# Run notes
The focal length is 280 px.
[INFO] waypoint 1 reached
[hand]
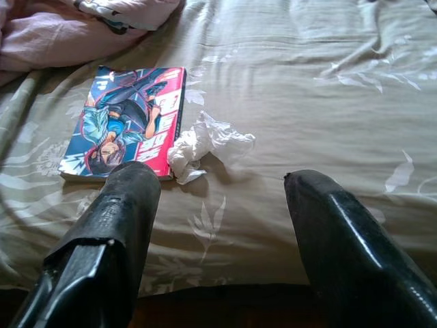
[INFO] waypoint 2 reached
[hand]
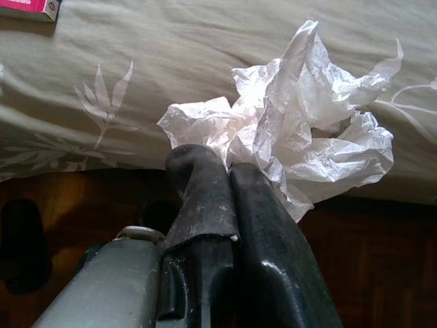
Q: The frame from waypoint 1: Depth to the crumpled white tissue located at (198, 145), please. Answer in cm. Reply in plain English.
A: That's 35.8 cm.
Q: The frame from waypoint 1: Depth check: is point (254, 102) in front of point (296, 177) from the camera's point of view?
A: no
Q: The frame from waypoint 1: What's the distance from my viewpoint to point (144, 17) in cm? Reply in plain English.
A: About 46.1 cm from the camera.
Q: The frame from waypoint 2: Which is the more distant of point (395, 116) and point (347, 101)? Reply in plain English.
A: Point (395, 116) is the more distant one.
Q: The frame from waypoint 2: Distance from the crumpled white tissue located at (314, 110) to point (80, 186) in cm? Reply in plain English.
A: About 64.7 cm.
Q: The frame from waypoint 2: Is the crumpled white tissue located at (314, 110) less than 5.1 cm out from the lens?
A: no
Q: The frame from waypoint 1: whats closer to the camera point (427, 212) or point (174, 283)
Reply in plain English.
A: Point (427, 212), I think.
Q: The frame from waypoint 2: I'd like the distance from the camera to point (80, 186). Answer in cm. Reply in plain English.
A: Roughly 64.5 cm from the viewpoint.
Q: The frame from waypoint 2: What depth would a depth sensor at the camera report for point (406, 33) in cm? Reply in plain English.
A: I'd say 25.8 cm.
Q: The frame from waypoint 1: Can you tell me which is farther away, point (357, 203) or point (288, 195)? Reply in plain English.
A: Point (288, 195) is further.
